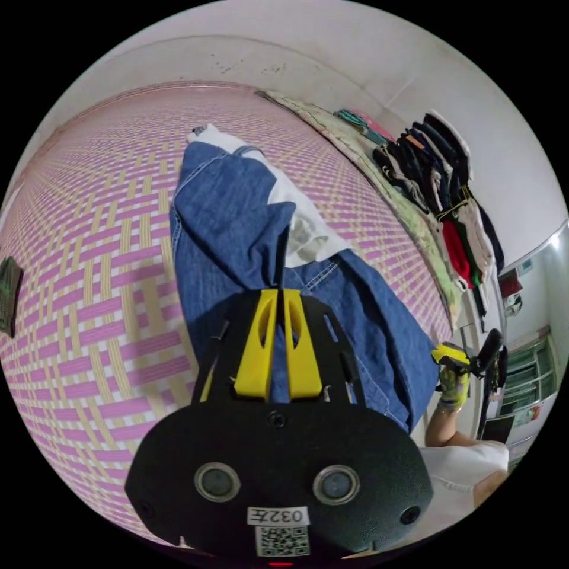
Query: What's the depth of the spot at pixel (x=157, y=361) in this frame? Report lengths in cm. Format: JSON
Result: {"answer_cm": 11.8}
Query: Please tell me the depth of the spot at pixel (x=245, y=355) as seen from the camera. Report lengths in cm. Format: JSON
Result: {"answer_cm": 7.5}
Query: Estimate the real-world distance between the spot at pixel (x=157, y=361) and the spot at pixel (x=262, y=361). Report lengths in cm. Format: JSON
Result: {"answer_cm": 12.0}
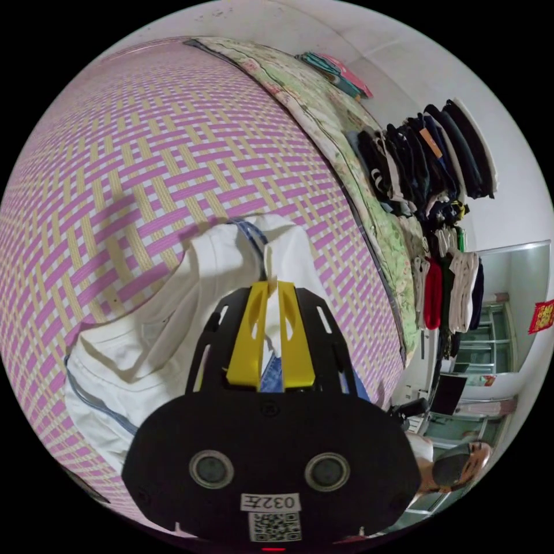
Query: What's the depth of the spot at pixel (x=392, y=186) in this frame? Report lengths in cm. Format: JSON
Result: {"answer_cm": 30.9}
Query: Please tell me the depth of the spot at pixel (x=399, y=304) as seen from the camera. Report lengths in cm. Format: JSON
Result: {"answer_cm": 40.4}
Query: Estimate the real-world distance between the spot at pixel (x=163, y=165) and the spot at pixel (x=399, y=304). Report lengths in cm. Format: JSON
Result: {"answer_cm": 60.5}
